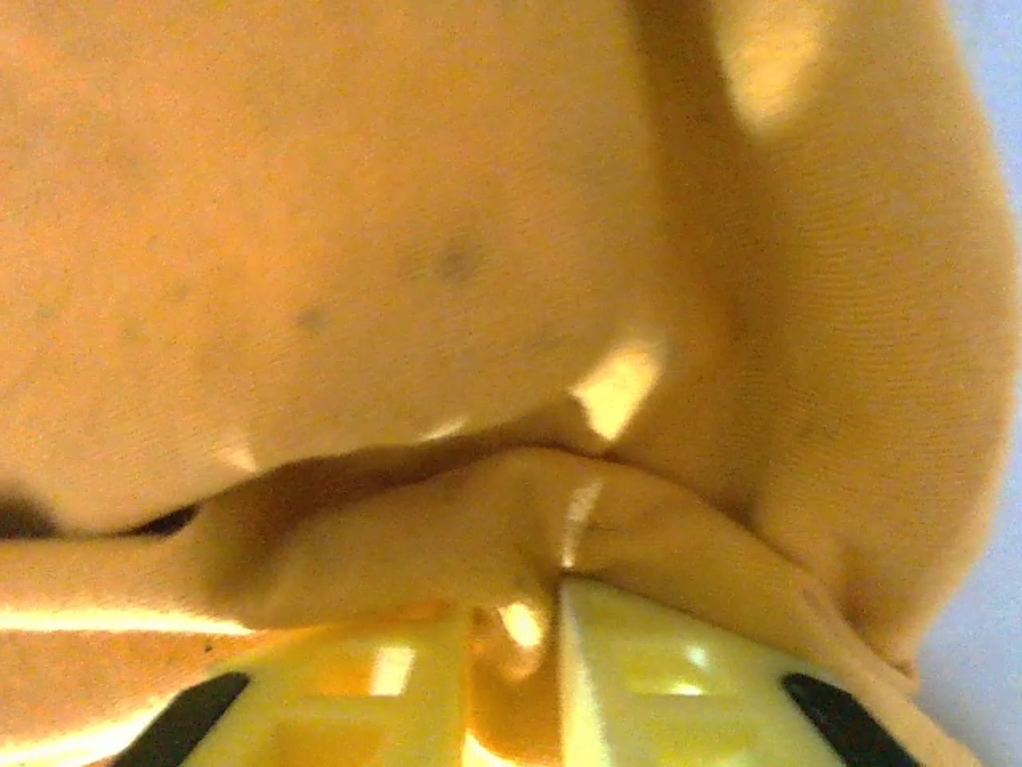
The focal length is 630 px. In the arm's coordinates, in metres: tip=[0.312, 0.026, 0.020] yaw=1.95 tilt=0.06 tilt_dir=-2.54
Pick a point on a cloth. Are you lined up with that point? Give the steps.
Cloth: at (476, 299)
Where the gripper would land: (517, 608)
Gap right in the picture ≈ -0.005 m
Gap up in the picture ≈ 0.048 m
Picture right, in the arm's axes = (cos(yaw), sin(yaw)) = (cos(1.95), sin(1.95)) = (-0.370, 0.929)
Picture up, in the arm's axes = (-sin(yaw), cos(yaw)) = (-0.929, -0.370)
Move = gap right × picture right + gap up × picture up = -0.005 × (-0.370, 0.929) + 0.048 × (-0.929, -0.370) = (-0.043, -0.022) m
Target = tip + move = (0.312, 0.026) + (-0.043, -0.022) = (0.269, 0.004) m
Length of the move = √((-0.043)² + (-0.022)²) = 0.048 m
Lined up (within 0.02 m)? 0.048 ≥ 0.02, so no
